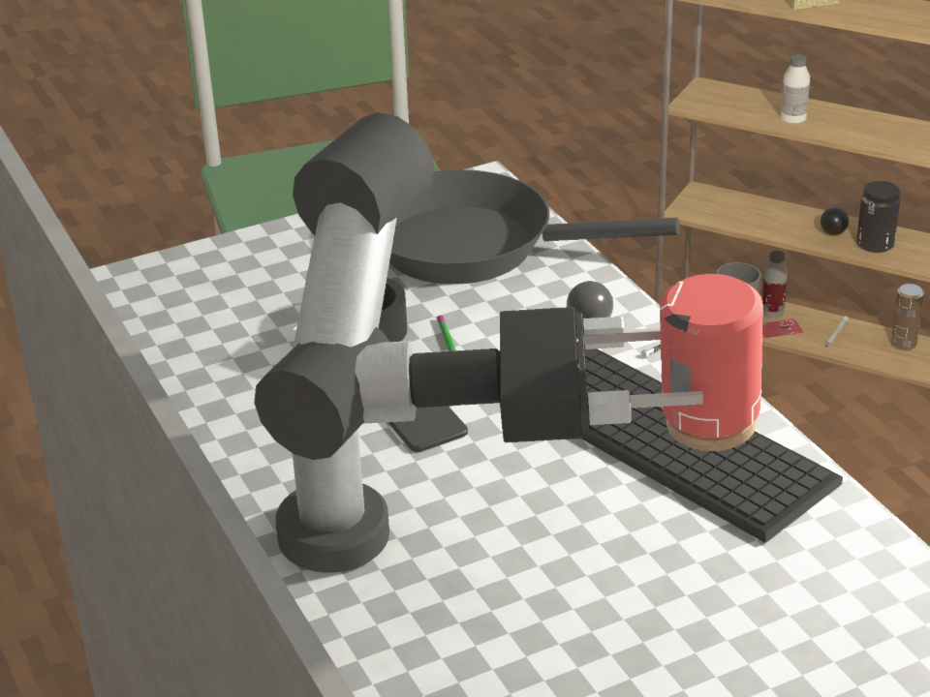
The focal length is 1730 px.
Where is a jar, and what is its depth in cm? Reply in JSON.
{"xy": [712, 359], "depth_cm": 137.2}
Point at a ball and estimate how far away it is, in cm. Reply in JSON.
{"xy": [591, 300], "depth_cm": 203.1}
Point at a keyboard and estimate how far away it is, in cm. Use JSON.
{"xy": [713, 481], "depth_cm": 179.9}
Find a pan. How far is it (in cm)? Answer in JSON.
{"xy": [489, 227], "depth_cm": 226.3}
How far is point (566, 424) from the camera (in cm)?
138.2
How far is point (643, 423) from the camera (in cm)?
188.1
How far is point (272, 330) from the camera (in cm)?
208.5
